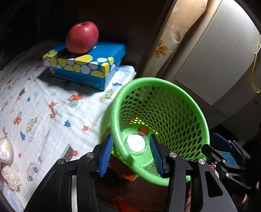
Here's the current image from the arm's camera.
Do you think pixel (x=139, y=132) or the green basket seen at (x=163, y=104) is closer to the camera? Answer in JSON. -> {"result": "green basket seen at (x=163, y=104)"}
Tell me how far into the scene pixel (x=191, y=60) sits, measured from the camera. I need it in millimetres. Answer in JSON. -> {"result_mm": 429}
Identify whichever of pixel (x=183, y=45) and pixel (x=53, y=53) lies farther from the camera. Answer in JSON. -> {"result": "pixel (x=183, y=45)"}
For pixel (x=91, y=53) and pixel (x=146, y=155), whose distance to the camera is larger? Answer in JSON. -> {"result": "pixel (x=146, y=155)"}
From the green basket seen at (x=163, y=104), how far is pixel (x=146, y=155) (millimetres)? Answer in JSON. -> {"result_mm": 220}
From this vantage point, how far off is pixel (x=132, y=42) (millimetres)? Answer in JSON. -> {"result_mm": 278}
